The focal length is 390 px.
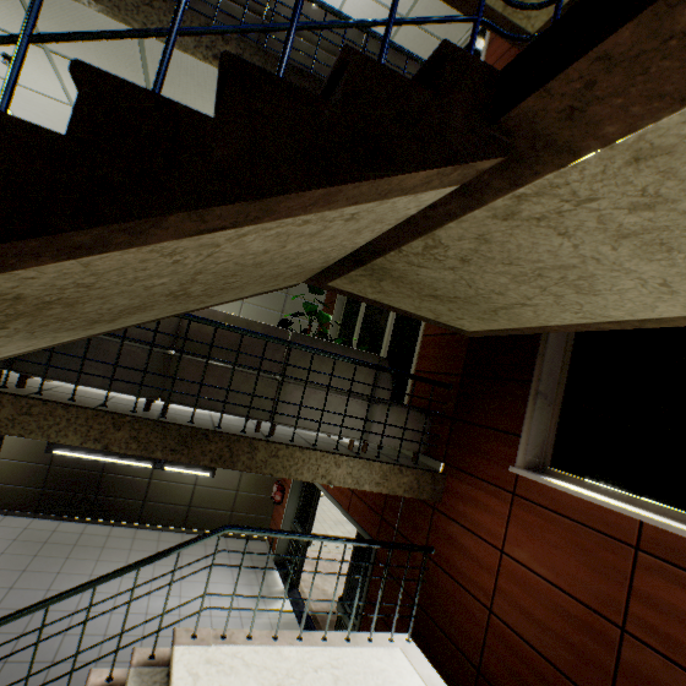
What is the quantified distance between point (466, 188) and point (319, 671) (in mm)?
3883

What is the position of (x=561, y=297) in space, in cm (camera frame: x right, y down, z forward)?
(141, -30, 262)

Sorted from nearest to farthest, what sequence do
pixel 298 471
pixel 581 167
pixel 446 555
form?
pixel 581 167
pixel 298 471
pixel 446 555

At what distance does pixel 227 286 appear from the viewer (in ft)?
7.95

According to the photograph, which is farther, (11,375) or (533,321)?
(11,375)

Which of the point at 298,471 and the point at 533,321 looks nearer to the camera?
the point at 533,321

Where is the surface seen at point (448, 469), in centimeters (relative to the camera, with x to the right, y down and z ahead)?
(114, 138, 429)

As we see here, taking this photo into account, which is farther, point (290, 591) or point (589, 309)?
point (290, 591)

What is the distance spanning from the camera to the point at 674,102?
1055 millimetres

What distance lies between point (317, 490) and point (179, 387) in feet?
17.2

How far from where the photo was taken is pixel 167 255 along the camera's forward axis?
4.22 feet

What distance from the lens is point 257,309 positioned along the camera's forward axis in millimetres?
9623

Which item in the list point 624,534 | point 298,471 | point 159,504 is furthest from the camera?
point 159,504

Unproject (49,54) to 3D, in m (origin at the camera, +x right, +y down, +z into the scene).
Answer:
(-3.07, -3.01, 4.02)

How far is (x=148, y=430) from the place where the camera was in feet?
10.6

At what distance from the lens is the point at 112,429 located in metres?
3.11

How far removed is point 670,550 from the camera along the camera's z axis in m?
2.39

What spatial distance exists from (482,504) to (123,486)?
7965 millimetres

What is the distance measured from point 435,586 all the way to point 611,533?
1981 mm

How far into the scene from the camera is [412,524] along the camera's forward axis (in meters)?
4.60

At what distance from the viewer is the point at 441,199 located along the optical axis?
1.76 m

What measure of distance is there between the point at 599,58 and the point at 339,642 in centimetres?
457

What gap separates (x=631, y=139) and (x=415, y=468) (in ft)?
11.7
